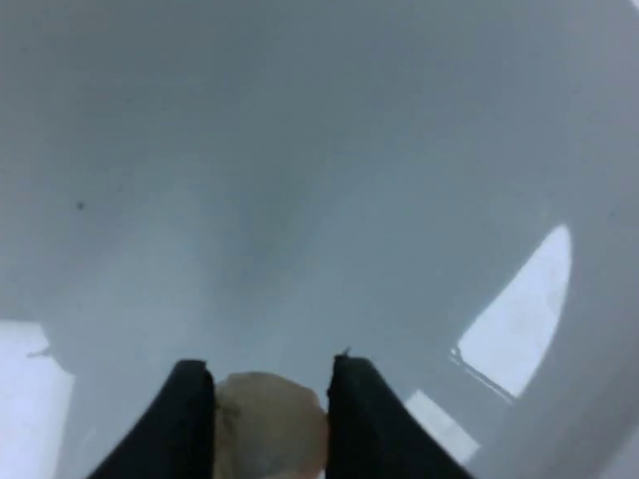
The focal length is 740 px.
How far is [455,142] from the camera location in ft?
0.65

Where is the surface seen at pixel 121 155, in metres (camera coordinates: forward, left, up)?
(0.169, 0.046, 0.020)

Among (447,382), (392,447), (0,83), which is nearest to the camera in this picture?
(392,447)

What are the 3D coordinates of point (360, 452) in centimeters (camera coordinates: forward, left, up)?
(9.1, -0.5, -2.6)

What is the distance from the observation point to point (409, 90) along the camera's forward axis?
0.629ft

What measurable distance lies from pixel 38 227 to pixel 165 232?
29mm

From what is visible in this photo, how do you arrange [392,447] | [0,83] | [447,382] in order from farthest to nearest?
[447,382] → [0,83] → [392,447]

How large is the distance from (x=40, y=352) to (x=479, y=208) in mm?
118

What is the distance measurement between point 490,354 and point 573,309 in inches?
1.09

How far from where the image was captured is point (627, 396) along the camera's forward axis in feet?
0.75

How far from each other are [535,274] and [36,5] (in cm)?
14.6

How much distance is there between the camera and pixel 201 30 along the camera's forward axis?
0.563ft

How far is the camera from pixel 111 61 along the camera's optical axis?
0.17m

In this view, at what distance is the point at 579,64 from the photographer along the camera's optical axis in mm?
207

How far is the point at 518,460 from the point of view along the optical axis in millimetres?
220

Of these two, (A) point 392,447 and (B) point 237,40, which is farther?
(B) point 237,40

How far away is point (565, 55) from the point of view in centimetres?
20.5

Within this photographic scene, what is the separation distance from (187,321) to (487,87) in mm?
99

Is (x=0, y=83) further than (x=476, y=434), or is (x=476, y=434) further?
(x=476, y=434)

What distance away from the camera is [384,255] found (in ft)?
0.64

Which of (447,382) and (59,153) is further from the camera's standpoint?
(447,382)

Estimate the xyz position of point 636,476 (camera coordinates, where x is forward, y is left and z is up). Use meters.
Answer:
(0.236, -0.096, -0.072)

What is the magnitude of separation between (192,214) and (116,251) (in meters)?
0.02
